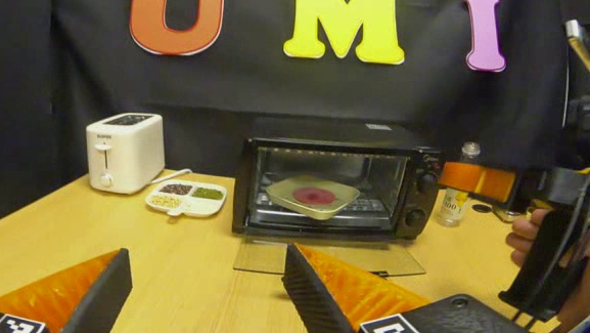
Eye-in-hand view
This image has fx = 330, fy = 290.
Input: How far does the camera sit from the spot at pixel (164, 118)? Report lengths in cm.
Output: 80 cm.
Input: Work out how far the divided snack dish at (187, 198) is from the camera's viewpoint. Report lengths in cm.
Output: 61 cm.
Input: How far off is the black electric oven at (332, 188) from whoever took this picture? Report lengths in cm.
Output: 60 cm.
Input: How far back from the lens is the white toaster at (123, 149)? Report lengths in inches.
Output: 22 in.
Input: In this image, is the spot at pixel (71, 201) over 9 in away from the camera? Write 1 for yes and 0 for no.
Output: 1
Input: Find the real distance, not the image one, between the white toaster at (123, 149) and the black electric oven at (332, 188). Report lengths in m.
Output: 0.40 m.
